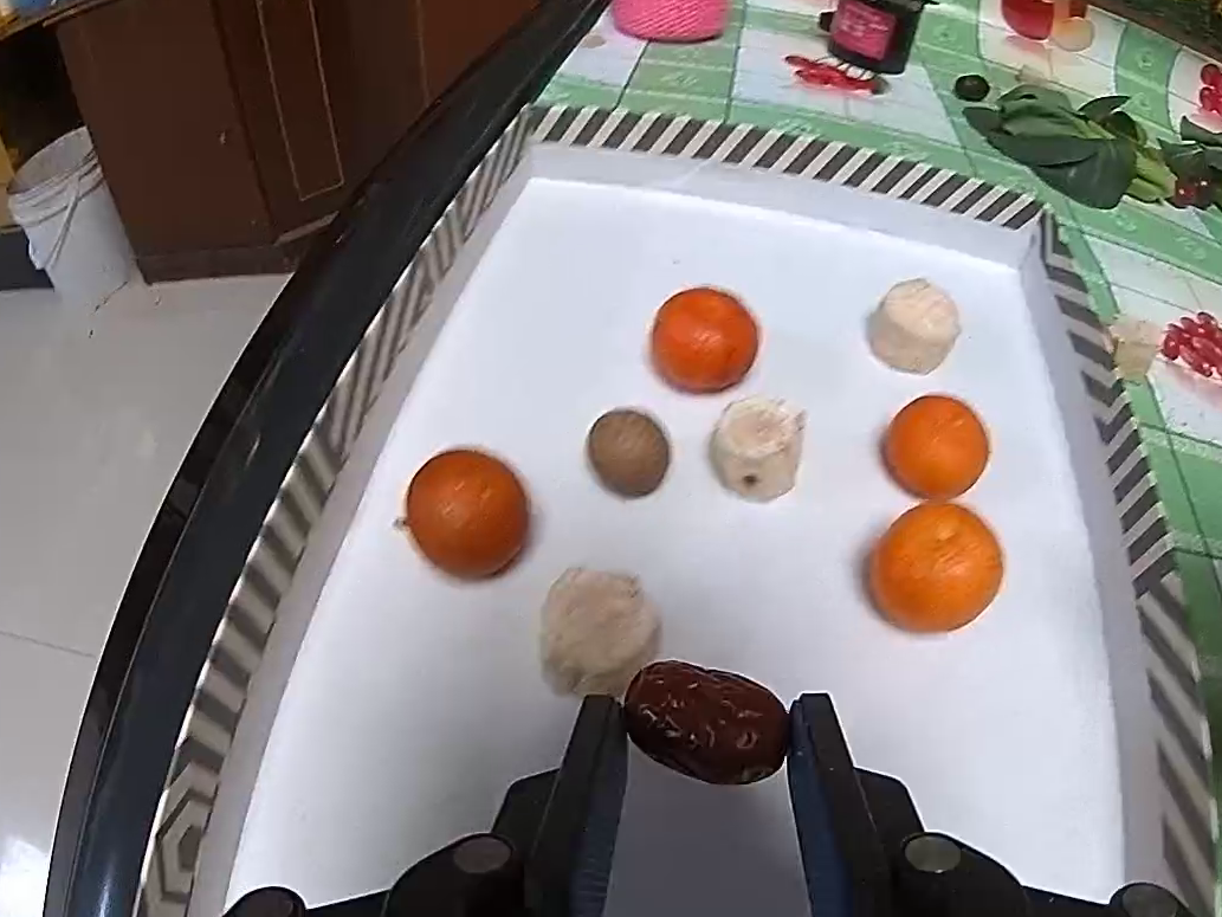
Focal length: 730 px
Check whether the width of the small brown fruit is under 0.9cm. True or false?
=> false
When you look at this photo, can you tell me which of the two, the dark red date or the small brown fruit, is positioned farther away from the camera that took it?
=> the small brown fruit
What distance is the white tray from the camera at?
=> about 26.7cm
